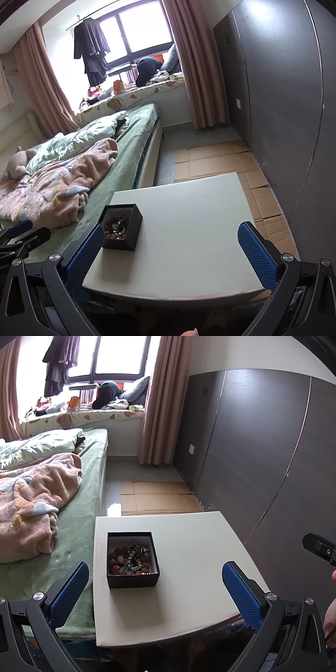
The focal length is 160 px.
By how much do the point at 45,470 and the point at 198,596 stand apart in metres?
0.643

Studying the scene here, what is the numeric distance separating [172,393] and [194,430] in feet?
1.624

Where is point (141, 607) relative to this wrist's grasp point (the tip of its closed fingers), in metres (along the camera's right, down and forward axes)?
(-0.039, 0.160, 0.137)

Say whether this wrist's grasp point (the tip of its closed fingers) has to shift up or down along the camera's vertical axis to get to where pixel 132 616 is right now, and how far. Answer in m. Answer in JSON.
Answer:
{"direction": "down", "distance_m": 0.171}

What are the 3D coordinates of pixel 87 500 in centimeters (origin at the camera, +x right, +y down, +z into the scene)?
(-28.0, -1.8, 50.3)

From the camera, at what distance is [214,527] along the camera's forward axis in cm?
50.3

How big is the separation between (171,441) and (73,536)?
159.2 cm

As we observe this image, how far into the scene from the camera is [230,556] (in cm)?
41.4

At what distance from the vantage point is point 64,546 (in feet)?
1.088

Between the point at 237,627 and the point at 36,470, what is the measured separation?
1.165 m

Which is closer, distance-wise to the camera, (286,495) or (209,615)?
(209,615)

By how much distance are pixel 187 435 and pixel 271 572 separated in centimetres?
145.9

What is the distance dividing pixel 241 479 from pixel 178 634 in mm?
887

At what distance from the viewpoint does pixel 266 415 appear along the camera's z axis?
63.9 centimetres

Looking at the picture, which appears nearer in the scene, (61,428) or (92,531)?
(92,531)

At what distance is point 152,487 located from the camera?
58.52 inches

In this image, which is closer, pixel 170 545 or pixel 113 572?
pixel 113 572

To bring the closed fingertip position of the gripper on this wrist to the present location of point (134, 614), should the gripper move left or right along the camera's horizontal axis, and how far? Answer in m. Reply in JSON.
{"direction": "left", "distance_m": 0.050}

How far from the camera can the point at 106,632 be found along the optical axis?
8.02 inches

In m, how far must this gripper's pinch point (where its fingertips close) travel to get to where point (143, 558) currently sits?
0.225

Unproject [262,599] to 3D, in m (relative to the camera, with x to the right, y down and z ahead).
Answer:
(0.052, 0.049, 0.062)

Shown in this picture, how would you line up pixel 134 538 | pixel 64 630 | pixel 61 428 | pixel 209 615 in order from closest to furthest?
pixel 64 630 < pixel 209 615 < pixel 134 538 < pixel 61 428

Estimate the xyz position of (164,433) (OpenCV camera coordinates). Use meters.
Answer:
(-0.032, -0.770, 1.619)

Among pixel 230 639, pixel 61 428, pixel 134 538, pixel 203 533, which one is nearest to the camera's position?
pixel 134 538

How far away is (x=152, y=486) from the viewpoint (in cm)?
150.5

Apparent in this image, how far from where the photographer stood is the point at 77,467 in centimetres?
63.8

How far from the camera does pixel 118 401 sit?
1572 mm
